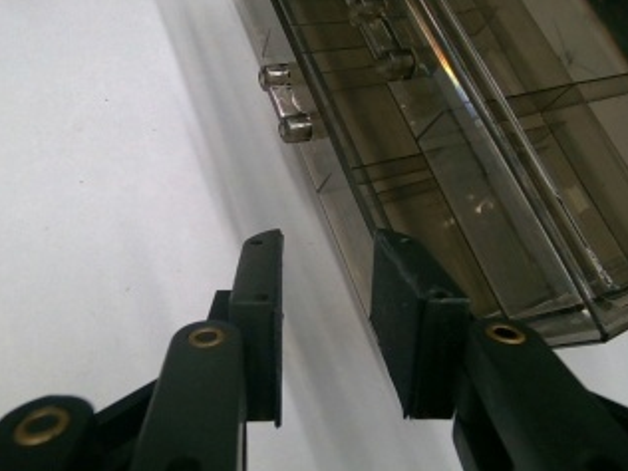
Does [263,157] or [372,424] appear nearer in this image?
[372,424]

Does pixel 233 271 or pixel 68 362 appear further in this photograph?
pixel 233 271

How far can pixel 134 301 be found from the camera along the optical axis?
179 millimetres

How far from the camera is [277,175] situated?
0.221m

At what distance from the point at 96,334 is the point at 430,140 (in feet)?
0.494

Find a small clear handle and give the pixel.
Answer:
[287, 106]

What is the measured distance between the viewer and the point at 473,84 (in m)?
0.135

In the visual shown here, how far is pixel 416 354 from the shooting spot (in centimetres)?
7.8

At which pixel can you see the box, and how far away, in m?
(509, 146), 0.130 m

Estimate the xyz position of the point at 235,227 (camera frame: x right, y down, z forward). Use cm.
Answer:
(-3.8, -0.4, 20.5)

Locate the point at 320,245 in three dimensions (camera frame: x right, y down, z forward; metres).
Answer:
(0.003, 0.005, 0.214)

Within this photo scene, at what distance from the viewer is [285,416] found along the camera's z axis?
0.181 meters

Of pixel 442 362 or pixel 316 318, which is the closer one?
pixel 442 362

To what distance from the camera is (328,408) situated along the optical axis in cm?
18.8

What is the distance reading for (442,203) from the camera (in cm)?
15.8

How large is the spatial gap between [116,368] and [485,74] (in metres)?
0.170

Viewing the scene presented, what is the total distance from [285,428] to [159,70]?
18.6 cm

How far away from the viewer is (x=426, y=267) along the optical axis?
3.40 inches

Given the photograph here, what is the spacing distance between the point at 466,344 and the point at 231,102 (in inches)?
7.53
